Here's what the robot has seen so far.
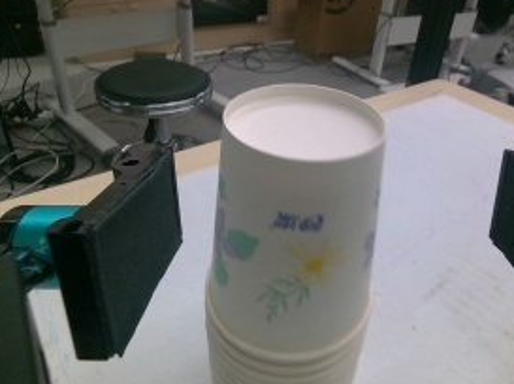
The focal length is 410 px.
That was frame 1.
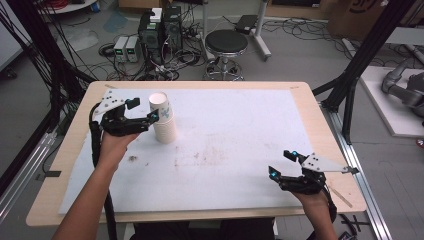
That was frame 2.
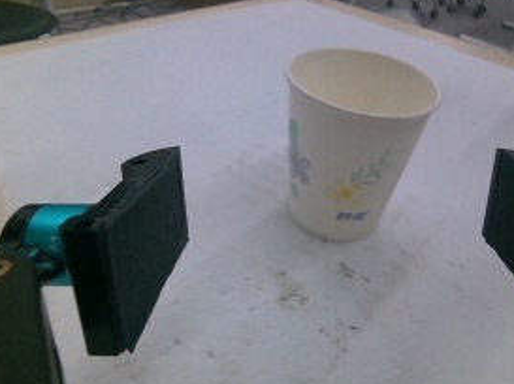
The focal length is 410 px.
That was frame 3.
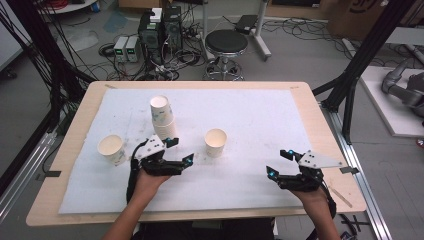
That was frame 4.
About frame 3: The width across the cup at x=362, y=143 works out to 5.8cm.
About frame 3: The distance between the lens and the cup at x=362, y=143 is 17.0cm.
